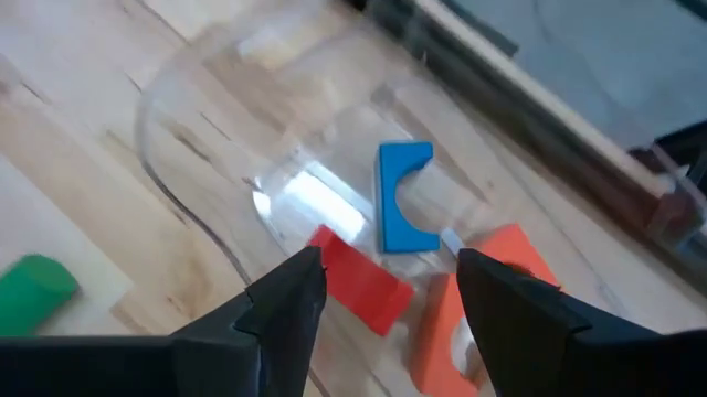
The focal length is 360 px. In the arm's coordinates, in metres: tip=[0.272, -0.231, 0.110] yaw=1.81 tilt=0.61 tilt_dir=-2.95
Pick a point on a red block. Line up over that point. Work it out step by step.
Red block: at (359, 280)
Where the gripper would land: (372, 273)
Error right in the picture ≈ -0.007 m
Error up in the picture ≈ -0.003 m
Picture right, in the arm's axes = (cos(yaw), sin(yaw)) = (cos(1.81), sin(1.81)) = (-0.237, 0.972)
Picture up, in the arm's axes = (-sin(yaw), cos(yaw)) = (-0.972, -0.237)
Move = error right * picture right + error up * picture up = -0.007 * (-0.237, 0.972) + (-0.003) * (-0.972, -0.237) = (0.005, -0.006) m
Goal = tip + move = (0.272, -0.231) + (0.005, -0.006) = (0.277, -0.237) m
Length of the move = sqrt(0.005^2 + (-0.006)^2) = 0.008 m
Already lined up (within 0.02 m)? 0.008 < 0.02, so yes
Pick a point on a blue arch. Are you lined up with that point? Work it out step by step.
Blue arch: at (391, 210)
Where the gripper would land: (372, 273)
Error right in the picture ≈ 0.010 m
Error up in the picture ≈ 0.035 m
Picture right, in the arm's axes = (cos(yaw), sin(yaw)) = (cos(1.81), sin(1.81)) = (-0.237, 0.972)
Picture up, in the arm's axes = (-sin(yaw), cos(yaw)) = (-0.972, -0.237)
Move = error right * picture right + error up * picture up = 0.010 * (-0.237, 0.972) + 0.035 * (-0.972, -0.237) = (-0.036, 0.001) m
Goal = tip + move = (0.272, -0.231) + (-0.036, 0.001) = (0.236, -0.230) m
Length of the move = sqrt((-0.036)^2 + 0.001^2) = 0.036 m
Lined up (within 0.02 m)? 0.036 >= 0.02, so no
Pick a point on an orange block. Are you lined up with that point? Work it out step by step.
Orange block: at (441, 331)
Where the gripper would land: (372, 273)
Error right in the picture ≈ 0.034 m
Error up in the picture ≈ -0.028 m
Picture right, in the arm's axes = (cos(yaw), sin(yaw)) = (cos(1.81), sin(1.81)) = (-0.237, 0.972)
Picture up, in the arm's axes = (-sin(yaw), cos(yaw)) = (-0.972, -0.237)
Move = error right * picture right + error up * picture up = 0.034 * (-0.237, 0.972) + (-0.028) * (-0.972, -0.237) = (0.019, 0.040) m
Goal = tip + move = (0.272, -0.231) + (0.019, 0.040) = (0.291, -0.191) m
Length of the move = sqrt(0.019^2 + 0.040^2) = 0.044 m
Lined up (within 0.02 m)? 0.044 >= 0.02, so no
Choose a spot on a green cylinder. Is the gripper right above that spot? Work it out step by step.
Green cylinder: at (35, 280)
Where the gripper would land: (372, 273)
Error right in the picture ≈ -0.175 m
Error up in the picture ≈ -0.006 m
Picture right, in the arm's axes = (cos(yaw), sin(yaw)) = (cos(1.81), sin(1.81)) = (-0.237, 0.972)
Picture up, in the arm's axes = (-sin(yaw), cos(yaw)) = (-0.972, -0.237)
Move = error right * picture right + error up * picture up = -0.175 * (-0.237, 0.972) + (-0.006) * (-0.972, -0.237) = (0.047, -0.169) m
Goal = tip + move = (0.272, -0.231) + (0.047, -0.169) = (0.319, -0.400) m
Length of the move = sqrt(0.047^2 + (-0.169)^2) = 0.175 m
Lined up (within 0.02 m)? 0.175 >= 0.02, so no
